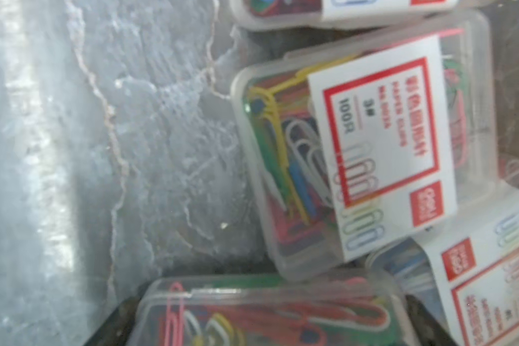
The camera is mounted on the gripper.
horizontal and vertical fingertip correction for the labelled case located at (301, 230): 0.8 centimeters right, 2.6 centimeters up
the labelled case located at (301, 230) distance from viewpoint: 8.7 centimeters
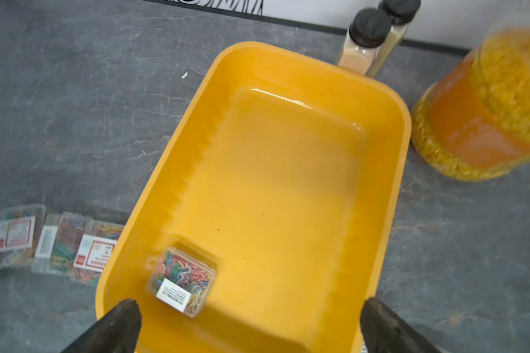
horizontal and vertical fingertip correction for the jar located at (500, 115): 23.5 centimeters right, 4.3 centimeters up
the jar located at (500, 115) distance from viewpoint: 21.5 centimeters
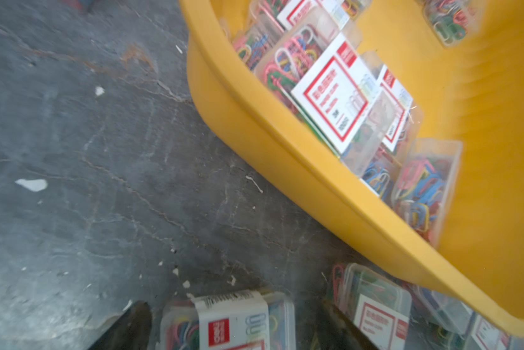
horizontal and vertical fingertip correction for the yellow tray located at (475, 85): 22.9 centimeters right, 8.1 centimeters up
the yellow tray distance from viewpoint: 20.2 centimeters
